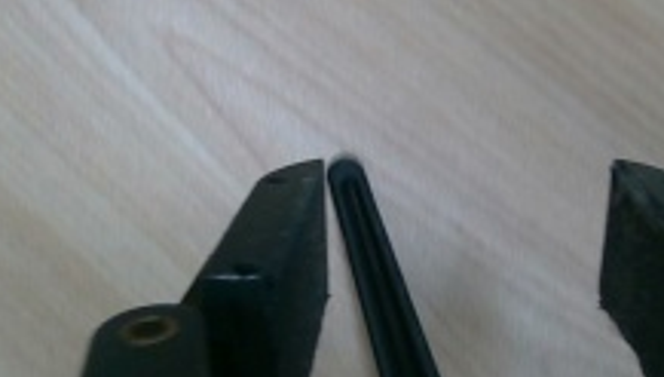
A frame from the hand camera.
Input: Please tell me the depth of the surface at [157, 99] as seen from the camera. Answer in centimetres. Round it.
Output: 15
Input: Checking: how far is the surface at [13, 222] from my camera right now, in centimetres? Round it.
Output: 14
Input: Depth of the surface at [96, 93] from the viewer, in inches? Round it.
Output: 6
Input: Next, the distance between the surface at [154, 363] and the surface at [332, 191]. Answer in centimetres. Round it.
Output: 9
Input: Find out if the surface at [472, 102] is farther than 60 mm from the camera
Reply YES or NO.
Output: YES.
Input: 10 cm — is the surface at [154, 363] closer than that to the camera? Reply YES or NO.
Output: YES.
